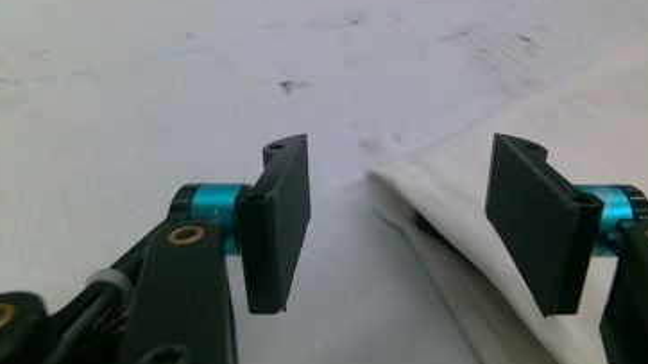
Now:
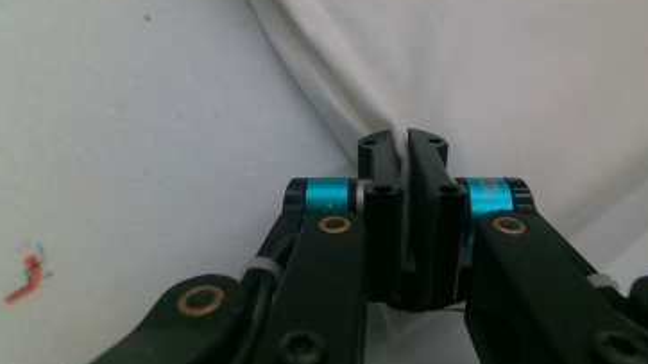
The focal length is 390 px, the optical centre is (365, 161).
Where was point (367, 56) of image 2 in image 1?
[467, 199]
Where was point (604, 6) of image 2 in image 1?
[621, 157]
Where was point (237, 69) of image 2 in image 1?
[366, 209]
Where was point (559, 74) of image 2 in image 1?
hidden
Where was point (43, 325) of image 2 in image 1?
out of view
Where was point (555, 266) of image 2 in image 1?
on the gripper
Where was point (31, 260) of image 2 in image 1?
out of view
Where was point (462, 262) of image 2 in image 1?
on the gripper
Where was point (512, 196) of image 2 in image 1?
on the gripper
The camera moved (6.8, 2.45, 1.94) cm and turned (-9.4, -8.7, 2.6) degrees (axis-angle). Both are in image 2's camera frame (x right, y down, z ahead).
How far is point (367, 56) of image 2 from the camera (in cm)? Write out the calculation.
Same point in image 1: (467, 199)
Lens distortion: small
Corrected for the turn = (467, 199) rotated by (9.4, 8.7, -2.6) degrees = (534, 129)
Parallax in x = 534 - 367 = 167 px
Pixels from centre = 534 - 365 = 169 px
Depth = (focal length * move right - pixels from centre * move ahead) / parallax = (390 * 6.8 - 169 * 1.94) / 167 = (2652 - 327.86) / 167 = 2324.14 / 167 = 13.9 cm
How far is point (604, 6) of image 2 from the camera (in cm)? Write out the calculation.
Same point in image 1: (621, 157)
Lens distortion: small
Corrected for the turn = (621, 157) rotated by (9.4, 8.7, -2.6) degrees = (720, 73)
Parallax in x = 720 - 604 = 116 px
Pixels from centre = 720 - 365 = 355 px
Depth = (focal length * move right - pixels from centre * move ahead) / parallax = (390 * 6.8 - 355 * 1.94) / 116 = (2652 - 688.7) / 116 = 1963.3 / 116 = 16.9 cm
